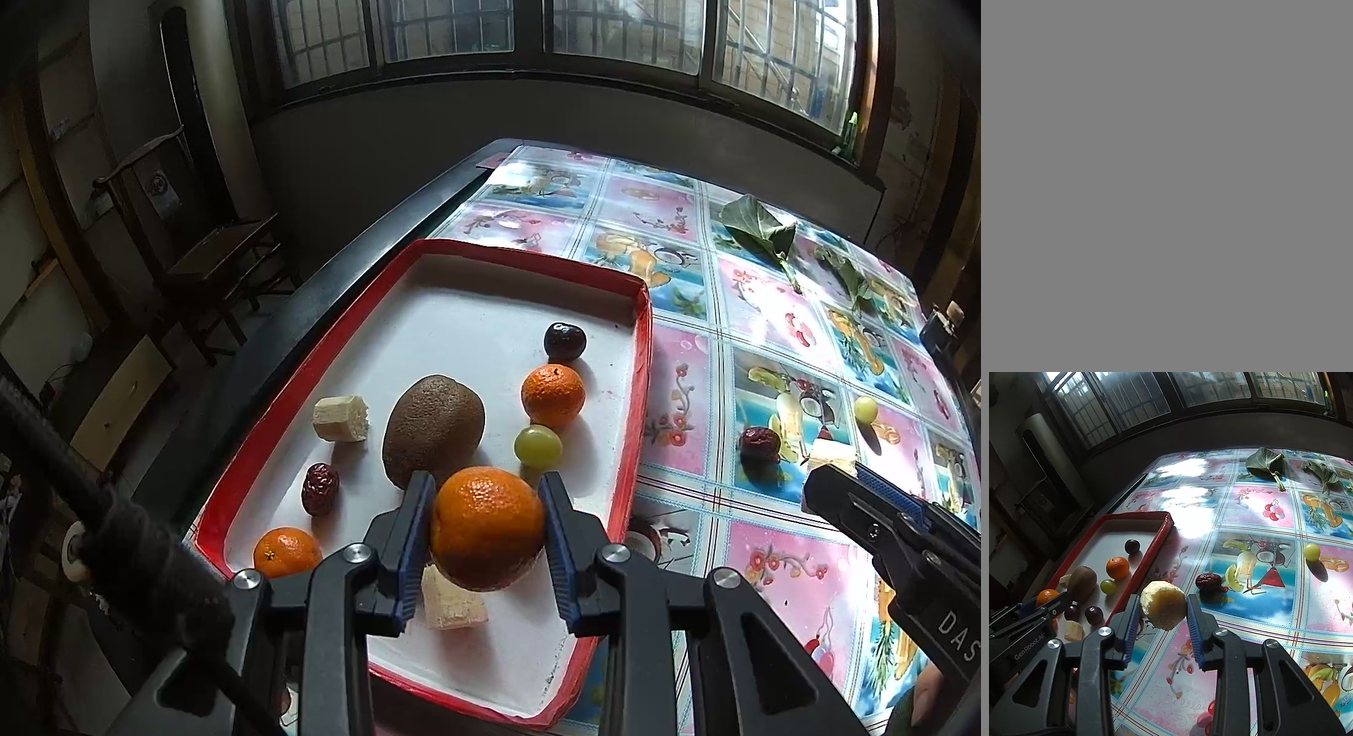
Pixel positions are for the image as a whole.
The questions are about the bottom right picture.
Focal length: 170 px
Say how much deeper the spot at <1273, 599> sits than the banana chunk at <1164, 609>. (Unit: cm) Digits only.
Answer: 5.8
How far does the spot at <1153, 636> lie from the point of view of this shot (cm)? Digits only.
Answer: 18.4
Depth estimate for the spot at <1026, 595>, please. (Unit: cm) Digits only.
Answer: 115.9
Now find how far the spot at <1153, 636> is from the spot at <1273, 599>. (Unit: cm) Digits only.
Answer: 14.4
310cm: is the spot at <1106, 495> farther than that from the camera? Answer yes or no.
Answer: no
